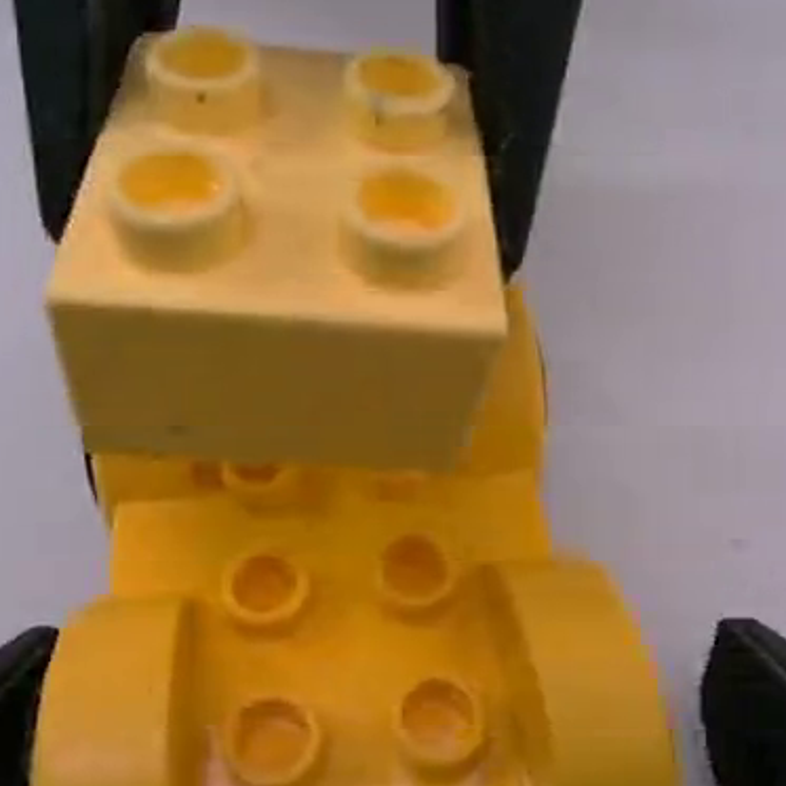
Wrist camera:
Would a ruler show the block as wider than 1.6 cm? Yes or no? Answer: Yes.
